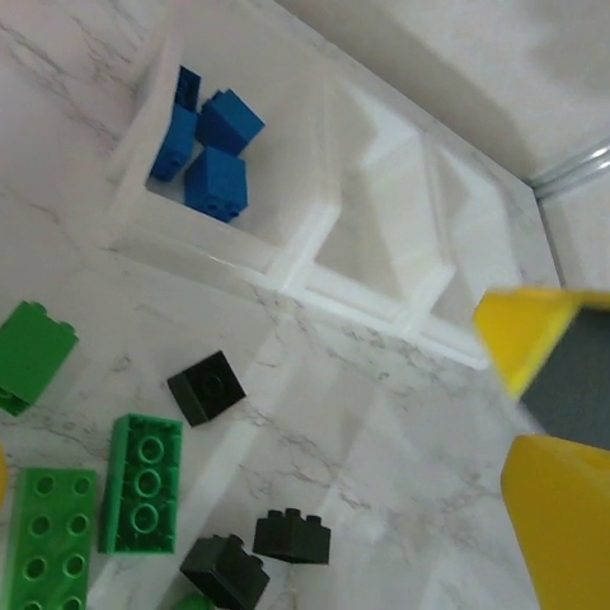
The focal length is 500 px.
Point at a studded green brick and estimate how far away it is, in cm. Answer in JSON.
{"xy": [54, 502], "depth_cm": 21.4}
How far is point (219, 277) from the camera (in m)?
0.344
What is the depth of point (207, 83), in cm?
38.7
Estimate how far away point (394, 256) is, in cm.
39.9
